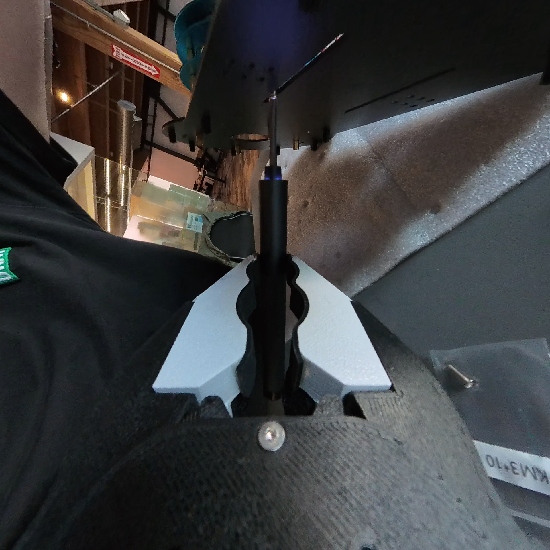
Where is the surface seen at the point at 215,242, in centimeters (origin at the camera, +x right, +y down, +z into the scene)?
(-43.1, -23.5, 168.3)

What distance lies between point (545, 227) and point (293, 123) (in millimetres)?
149

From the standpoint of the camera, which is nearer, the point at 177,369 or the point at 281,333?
the point at 177,369

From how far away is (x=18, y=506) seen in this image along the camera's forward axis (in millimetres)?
135

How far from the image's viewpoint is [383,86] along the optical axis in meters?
0.109

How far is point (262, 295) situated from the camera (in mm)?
144

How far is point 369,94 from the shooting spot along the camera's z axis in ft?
0.391

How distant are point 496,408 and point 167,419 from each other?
11.7cm

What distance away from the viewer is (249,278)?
108 mm

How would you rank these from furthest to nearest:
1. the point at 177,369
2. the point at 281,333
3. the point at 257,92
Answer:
the point at 281,333 → the point at 257,92 → the point at 177,369

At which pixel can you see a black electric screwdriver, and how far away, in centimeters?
(272, 238), 13.1 centimeters

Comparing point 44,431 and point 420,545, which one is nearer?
point 420,545

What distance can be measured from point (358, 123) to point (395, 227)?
90mm

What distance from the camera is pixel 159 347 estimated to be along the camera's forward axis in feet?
0.245

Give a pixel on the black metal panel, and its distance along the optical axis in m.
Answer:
[387,44], 0.078 m

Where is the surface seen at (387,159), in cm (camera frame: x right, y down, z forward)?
(7.8, -8.0, 16.0)

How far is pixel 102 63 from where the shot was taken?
12.442 ft

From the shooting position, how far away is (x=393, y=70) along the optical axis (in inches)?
3.73

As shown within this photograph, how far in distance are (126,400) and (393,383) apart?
72 mm
